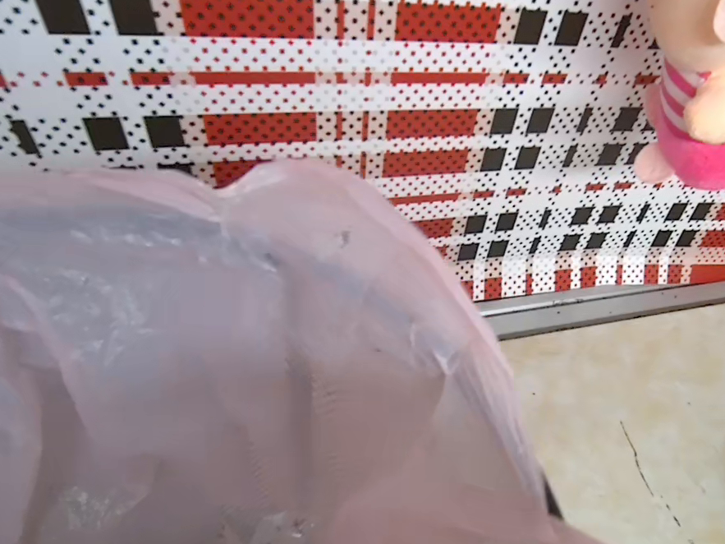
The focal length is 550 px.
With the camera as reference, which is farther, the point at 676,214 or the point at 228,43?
the point at 676,214

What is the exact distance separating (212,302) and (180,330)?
1.5 centimetres

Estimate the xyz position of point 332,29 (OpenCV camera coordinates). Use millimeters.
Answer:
(-12, -127, 342)

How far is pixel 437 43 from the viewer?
359mm

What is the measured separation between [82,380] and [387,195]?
0.29 m

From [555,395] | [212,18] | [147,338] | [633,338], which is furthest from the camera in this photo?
[633,338]

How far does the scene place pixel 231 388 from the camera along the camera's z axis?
20.6 cm

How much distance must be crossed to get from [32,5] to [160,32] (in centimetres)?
5.2

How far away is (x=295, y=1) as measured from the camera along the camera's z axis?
0.33m

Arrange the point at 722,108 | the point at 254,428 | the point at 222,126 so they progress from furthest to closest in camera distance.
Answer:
the point at 222,126 > the point at 722,108 > the point at 254,428

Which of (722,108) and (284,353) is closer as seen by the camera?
(284,353)

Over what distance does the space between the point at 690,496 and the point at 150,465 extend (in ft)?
1.29

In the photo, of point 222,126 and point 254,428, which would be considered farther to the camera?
point 222,126

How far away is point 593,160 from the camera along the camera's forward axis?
45.4 cm

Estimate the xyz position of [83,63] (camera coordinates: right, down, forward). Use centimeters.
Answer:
(-13.7, -9.7, 33.5)

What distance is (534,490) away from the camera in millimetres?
117

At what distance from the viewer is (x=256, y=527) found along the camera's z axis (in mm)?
263

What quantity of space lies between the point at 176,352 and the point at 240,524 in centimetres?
11.2

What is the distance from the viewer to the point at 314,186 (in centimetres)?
15.4

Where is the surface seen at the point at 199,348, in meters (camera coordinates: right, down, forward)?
(-0.050, 0.025, 0.193)

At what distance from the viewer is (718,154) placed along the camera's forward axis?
297 mm

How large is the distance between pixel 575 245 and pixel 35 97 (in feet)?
1.41

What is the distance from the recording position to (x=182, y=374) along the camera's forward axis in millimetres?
199
